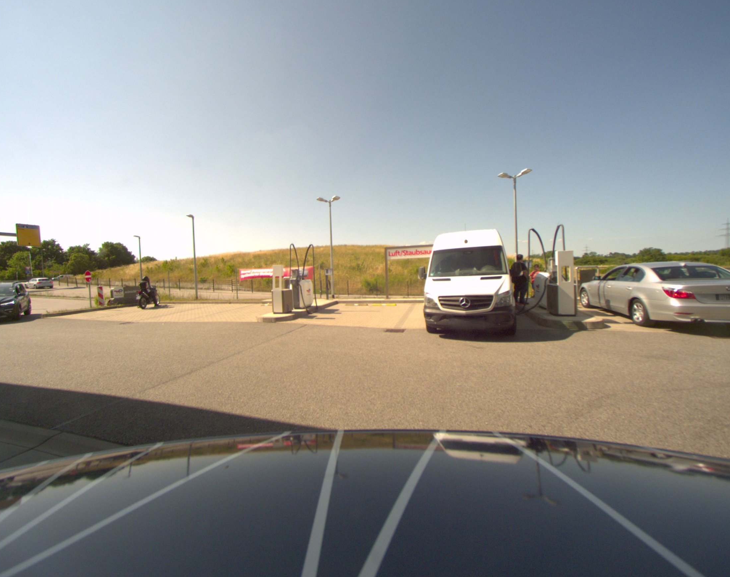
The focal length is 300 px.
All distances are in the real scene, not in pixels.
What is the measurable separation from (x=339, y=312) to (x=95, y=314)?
39.6ft

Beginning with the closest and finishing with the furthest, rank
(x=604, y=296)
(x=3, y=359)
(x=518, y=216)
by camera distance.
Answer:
(x=3, y=359), (x=604, y=296), (x=518, y=216)

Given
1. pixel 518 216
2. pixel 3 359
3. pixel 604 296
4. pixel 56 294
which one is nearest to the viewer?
pixel 3 359

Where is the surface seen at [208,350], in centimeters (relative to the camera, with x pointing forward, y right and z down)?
(667, -361, 141)

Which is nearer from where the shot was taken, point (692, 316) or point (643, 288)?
point (692, 316)

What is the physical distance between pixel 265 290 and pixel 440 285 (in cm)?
2986

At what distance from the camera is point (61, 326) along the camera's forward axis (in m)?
10.8

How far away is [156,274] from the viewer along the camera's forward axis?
47401 millimetres

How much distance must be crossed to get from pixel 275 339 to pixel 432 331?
12.9 feet

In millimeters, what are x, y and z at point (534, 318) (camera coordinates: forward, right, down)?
(8536, 4500, 801)

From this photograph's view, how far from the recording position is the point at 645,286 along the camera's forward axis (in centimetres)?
764

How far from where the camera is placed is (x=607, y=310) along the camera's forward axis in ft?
30.1

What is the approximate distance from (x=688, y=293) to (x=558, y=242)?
3.14 metres

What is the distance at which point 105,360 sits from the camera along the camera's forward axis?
599 centimetres

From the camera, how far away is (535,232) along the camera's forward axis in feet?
30.7

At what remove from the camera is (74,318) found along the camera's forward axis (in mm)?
12422

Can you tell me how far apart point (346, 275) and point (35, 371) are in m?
32.7

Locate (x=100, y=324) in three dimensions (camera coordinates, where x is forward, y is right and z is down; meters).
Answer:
(11.18, -10.58, 1.43)

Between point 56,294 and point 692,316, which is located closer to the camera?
point 692,316

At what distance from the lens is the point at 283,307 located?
997 centimetres

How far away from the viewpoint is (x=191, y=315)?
12547 mm

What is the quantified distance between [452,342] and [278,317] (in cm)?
578

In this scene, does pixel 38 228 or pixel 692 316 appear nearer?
pixel 692 316
